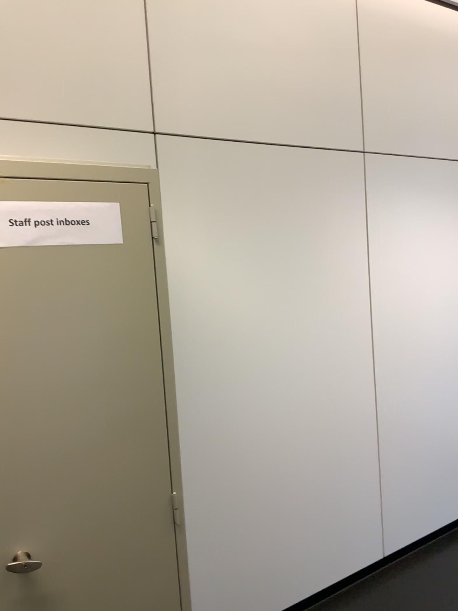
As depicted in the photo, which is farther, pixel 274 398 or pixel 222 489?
pixel 274 398

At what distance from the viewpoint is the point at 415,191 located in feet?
8.98

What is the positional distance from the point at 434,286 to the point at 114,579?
2.21 meters

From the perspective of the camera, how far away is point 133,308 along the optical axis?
4.45 feet

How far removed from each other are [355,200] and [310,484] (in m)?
1.38

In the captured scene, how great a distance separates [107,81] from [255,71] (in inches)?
26.7

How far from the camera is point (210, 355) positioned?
2.07m

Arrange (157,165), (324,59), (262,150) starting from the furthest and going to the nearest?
(324,59), (262,150), (157,165)

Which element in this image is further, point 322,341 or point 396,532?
point 396,532

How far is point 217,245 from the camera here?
2.08 m

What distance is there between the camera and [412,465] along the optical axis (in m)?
2.77

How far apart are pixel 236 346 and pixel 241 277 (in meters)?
0.29

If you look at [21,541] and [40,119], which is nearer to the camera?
[21,541]

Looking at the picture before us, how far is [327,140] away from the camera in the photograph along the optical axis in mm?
2395

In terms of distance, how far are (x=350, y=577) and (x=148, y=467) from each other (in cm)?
168

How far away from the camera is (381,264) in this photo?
2.62 meters

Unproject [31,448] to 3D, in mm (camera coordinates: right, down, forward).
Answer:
(-472, 359, 1215)

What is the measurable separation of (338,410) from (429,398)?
2.21ft

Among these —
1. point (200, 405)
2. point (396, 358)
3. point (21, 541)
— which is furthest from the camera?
point (396, 358)

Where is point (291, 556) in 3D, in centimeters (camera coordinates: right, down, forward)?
(29, 117, 231)

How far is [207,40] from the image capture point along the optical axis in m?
2.04

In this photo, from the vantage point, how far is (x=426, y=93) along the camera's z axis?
278 cm

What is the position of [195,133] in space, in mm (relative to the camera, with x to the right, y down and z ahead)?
(-129, -656, 2016)
